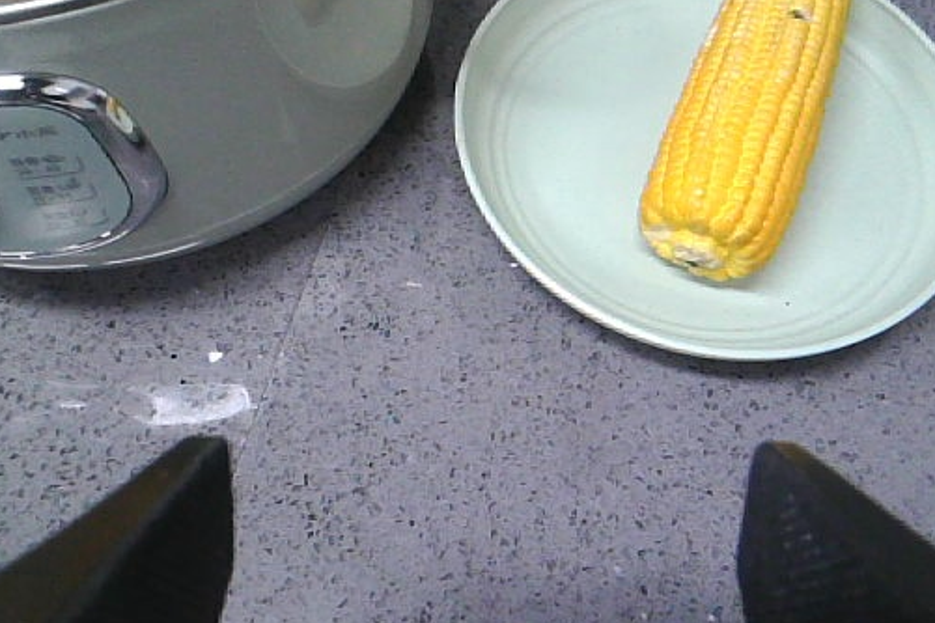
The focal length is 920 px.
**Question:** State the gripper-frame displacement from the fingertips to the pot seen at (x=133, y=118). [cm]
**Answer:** 9.6 centimetres to the left; 2.1 centimetres up; 14.9 centimetres forward

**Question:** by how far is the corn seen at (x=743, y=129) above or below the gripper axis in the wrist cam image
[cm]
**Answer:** 0.5 centimetres up

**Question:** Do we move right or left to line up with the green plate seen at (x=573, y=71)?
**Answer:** right

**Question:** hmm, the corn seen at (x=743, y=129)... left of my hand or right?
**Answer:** right

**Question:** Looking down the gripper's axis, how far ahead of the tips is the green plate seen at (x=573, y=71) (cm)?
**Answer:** roughly 28.0 centimetres

